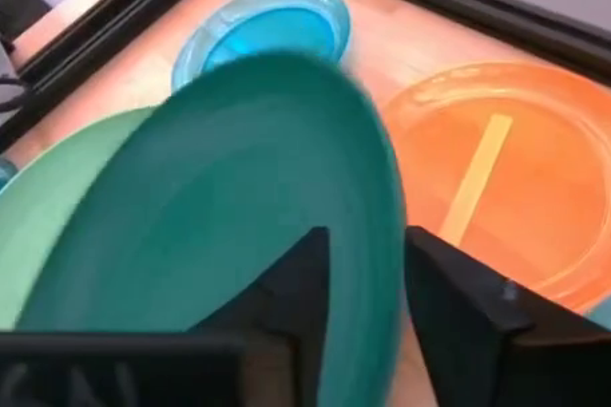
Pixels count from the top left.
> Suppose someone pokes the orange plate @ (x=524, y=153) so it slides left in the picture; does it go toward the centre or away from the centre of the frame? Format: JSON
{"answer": "toward the centre"}
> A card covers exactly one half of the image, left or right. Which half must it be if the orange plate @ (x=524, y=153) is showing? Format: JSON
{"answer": "left"}
